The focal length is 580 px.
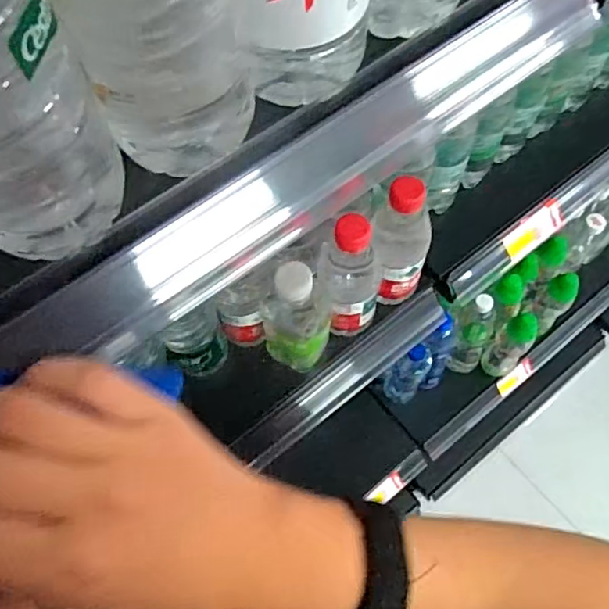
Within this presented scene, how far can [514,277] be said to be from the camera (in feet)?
3.359

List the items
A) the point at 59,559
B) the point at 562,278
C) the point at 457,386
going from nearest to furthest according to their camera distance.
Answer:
the point at 59,559 < the point at 562,278 < the point at 457,386

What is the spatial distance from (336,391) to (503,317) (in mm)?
519

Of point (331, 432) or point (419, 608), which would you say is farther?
point (331, 432)

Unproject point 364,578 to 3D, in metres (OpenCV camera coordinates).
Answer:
(0.028, 0.127, 0.267)

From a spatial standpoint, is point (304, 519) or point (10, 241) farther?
point (304, 519)

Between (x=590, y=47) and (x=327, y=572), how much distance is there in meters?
0.637

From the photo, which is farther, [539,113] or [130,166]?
[539,113]

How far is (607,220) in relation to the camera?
1169 millimetres

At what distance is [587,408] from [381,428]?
3.335 feet

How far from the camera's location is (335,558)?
266mm

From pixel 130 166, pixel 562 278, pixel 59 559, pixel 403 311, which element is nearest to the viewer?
pixel 59 559

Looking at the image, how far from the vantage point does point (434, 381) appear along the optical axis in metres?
1.148

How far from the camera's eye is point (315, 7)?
0.220 m

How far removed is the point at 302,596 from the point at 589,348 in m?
1.454

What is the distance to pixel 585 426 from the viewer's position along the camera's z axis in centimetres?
185.7

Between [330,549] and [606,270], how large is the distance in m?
1.191

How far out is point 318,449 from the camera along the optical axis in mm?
1164

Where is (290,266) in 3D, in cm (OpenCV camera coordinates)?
(-1.2, -3.2, 50.1)

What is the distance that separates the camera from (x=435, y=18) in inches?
11.22

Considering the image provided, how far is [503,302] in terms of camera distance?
1047mm

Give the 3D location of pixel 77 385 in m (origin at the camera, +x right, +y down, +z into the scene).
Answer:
(-0.083, 0.029, 0.210)

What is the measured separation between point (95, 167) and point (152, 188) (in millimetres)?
26
